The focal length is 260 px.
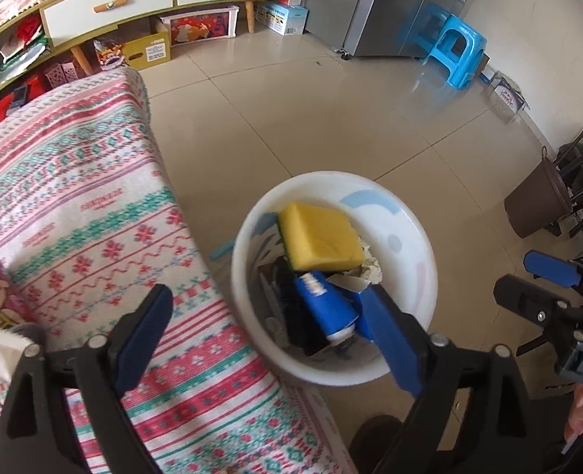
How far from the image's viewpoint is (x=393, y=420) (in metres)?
0.425

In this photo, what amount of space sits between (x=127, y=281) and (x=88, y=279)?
3.2cm

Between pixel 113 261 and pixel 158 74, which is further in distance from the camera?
pixel 158 74

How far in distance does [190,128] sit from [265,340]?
0.625 meters

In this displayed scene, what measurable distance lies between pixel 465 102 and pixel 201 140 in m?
1.581

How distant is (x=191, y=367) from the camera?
5.63 inches

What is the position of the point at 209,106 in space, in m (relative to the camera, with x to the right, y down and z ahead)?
(-0.235, -0.382, 0.660)

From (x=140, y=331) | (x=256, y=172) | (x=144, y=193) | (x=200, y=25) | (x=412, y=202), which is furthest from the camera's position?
(x=200, y=25)

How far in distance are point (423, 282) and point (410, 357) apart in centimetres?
18.3

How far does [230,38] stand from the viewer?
2.857 feet

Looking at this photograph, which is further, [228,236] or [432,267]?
[228,236]

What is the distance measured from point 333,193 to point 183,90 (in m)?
0.706

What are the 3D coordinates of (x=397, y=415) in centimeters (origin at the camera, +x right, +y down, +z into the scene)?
(24.9, 40.4, 44.0)

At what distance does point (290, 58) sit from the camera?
34.34 inches

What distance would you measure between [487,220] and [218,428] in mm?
1022

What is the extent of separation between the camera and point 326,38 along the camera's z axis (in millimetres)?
953

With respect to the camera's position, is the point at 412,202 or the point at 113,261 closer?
the point at 113,261

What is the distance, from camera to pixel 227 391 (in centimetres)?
14.2

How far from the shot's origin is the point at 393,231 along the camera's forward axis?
0.853ft

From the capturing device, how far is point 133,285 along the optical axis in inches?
5.96

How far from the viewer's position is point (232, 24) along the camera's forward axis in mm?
821

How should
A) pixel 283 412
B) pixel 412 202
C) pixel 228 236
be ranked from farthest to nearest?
pixel 412 202
pixel 228 236
pixel 283 412

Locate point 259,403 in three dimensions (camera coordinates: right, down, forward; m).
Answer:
(-0.018, 0.110, 0.142)
